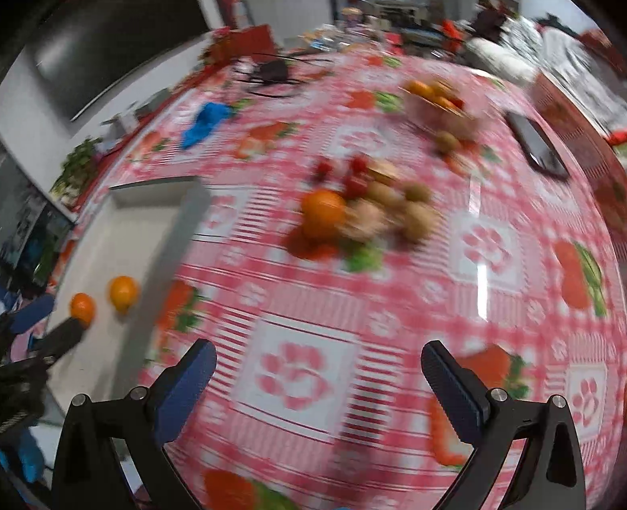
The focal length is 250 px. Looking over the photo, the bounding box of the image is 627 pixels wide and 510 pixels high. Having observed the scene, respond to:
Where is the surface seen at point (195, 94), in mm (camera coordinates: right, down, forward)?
(-256, -353, 410)

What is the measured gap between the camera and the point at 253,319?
16.8 centimetres

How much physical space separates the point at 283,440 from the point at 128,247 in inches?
10.41

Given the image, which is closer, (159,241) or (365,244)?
(365,244)

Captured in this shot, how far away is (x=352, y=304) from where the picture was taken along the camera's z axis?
0.16 m

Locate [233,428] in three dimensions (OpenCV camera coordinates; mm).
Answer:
(-55, 115, 129)

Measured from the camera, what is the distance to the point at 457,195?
0.638 feet

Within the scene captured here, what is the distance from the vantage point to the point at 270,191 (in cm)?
23.1

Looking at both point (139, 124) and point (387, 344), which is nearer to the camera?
point (387, 344)

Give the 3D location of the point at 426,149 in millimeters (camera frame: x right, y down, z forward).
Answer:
(123, -117, 233)

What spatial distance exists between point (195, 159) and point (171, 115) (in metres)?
0.20

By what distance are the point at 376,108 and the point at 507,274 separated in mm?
269

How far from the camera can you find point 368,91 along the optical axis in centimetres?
32.8

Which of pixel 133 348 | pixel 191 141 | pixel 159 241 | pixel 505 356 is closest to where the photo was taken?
pixel 505 356

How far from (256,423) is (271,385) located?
0.03 meters

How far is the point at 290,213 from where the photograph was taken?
0.21 meters

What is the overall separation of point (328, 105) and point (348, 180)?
0.641ft

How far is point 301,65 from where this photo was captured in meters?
0.47

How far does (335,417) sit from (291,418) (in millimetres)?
27

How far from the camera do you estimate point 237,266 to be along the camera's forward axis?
194mm

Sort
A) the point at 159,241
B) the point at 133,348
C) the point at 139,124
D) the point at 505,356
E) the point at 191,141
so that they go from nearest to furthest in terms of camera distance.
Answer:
1. the point at 505,356
2. the point at 133,348
3. the point at 159,241
4. the point at 191,141
5. the point at 139,124

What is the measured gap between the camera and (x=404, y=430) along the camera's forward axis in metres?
0.11

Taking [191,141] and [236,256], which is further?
[191,141]
